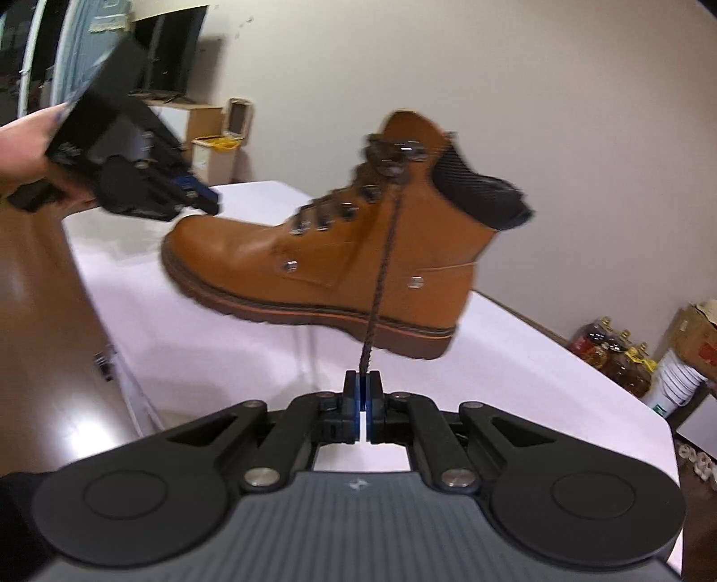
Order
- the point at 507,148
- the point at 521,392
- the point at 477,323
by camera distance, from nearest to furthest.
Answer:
1. the point at 521,392
2. the point at 477,323
3. the point at 507,148

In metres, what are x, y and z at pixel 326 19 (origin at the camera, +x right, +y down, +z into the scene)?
(-0.219, -1.841, 1.595)

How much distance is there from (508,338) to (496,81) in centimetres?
166.9

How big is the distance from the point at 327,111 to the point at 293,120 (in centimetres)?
27.7

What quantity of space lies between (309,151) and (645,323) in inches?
97.34

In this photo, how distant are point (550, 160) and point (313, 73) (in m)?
1.559

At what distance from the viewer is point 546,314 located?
183.0 centimetres

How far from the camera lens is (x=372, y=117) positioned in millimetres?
1810

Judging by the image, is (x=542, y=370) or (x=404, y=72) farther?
(x=404, y=72)

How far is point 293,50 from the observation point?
5.875 feet

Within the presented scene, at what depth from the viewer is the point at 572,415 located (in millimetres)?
331

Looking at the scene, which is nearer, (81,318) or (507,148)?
(81,318)

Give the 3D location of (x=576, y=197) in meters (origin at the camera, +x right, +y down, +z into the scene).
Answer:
(1.183, -0.567, 1.484)

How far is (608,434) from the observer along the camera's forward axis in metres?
0.318

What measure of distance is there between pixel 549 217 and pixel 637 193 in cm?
58.5

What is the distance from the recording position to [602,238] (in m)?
1.496

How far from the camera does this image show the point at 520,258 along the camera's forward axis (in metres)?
1.780

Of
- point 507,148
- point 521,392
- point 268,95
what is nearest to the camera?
point 521,392

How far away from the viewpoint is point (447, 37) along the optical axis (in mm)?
1395

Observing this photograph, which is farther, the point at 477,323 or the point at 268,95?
the point at 268,95

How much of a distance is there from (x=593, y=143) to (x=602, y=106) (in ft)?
0.754

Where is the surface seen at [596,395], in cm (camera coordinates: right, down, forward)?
(33.7, 13.4, 37.5)

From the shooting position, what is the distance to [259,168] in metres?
2.320
